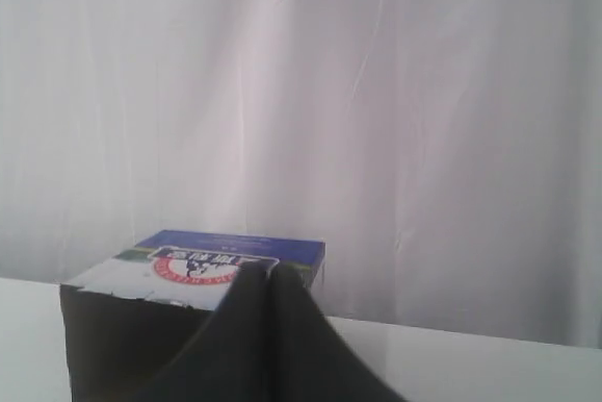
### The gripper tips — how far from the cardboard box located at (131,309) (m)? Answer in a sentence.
The cardboard box is located 0.424 m from the end effector's fingertips.

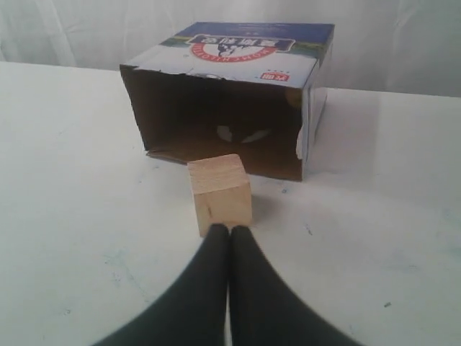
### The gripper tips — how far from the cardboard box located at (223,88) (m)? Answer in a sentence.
The cardboard box is located 0.315 m from the end effector's fingertips.

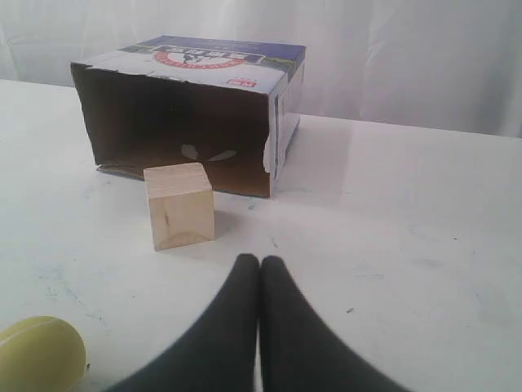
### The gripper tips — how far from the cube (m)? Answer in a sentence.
The cube is located 0.264 m from the end effector's fingertips.

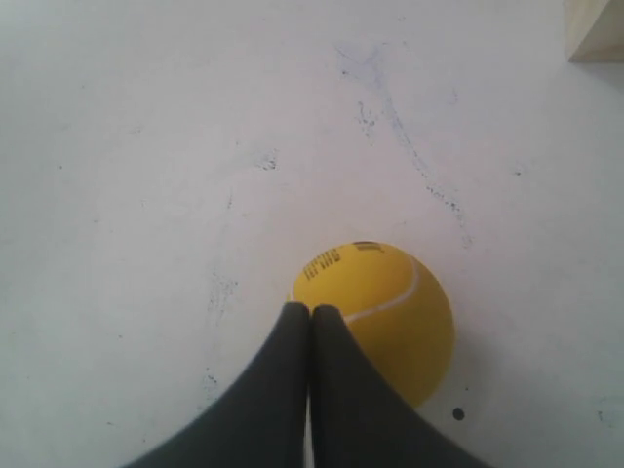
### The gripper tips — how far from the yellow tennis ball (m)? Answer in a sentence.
The yellow tennis ball is located 0.035 m from the end effector's fingertips.

